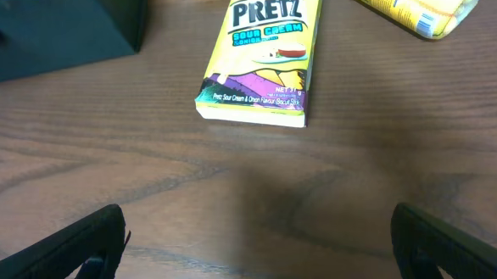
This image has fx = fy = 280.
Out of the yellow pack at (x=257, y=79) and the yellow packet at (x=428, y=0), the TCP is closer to the yellow pack.
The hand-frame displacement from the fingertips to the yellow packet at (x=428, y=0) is 12.4 cm to the right, 7.1 cm up and 14.3 cm forward.
